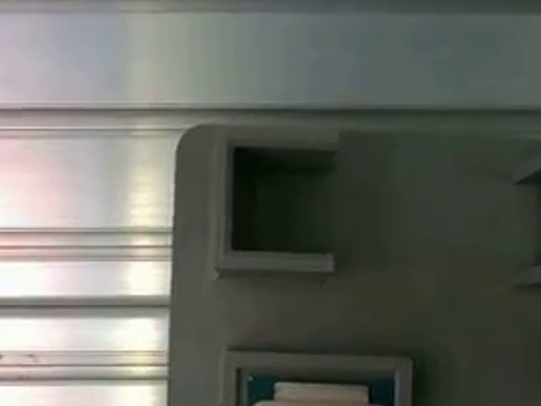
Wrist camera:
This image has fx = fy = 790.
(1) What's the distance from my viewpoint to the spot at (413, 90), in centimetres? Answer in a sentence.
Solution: Measured from the camera, the spot at (413, 90) is 26.2 centimetres away.
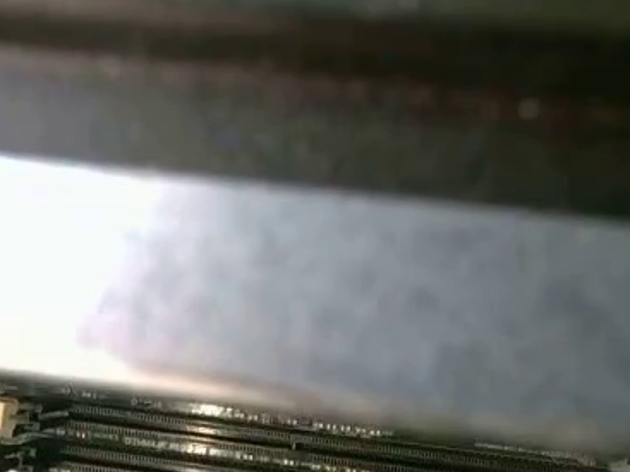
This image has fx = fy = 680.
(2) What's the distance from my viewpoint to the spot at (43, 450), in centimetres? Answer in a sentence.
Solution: Measured from the camera, the spot at (43, 450) is 17.2 centimetres away.
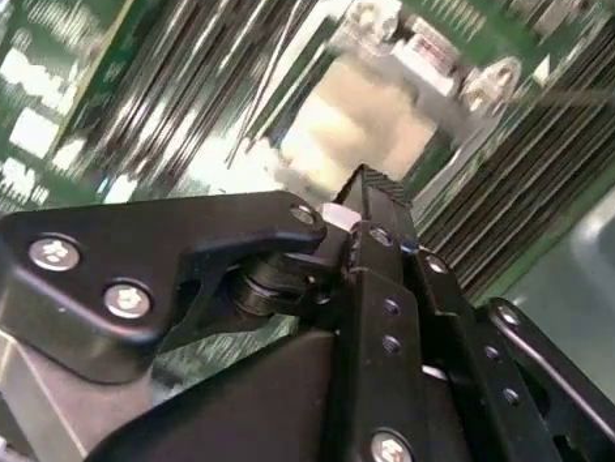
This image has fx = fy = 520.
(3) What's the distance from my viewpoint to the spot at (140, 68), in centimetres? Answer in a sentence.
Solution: Measured from the camera, the spot at (140, 68) is 17.8 centimetres away.
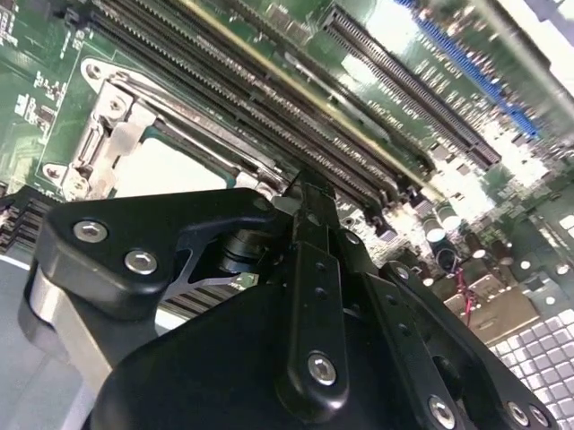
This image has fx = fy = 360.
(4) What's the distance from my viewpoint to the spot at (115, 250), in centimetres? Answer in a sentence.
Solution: Measured from the camera, the spot at (115, 250) is 7.2 centimetres away.
